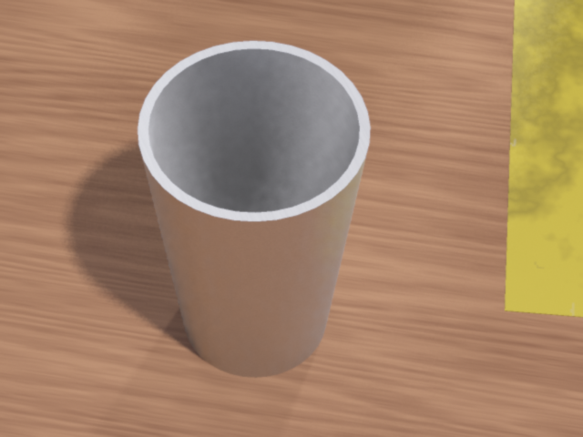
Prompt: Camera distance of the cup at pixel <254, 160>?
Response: 62.8 cm.

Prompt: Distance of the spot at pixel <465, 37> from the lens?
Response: 72.8 cm.

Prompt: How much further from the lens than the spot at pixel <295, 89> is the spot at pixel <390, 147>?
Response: 9.5 cm.

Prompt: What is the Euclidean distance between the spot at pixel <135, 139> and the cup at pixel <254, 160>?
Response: 8.2 cm.

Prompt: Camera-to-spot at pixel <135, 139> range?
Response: 69.8 cm.

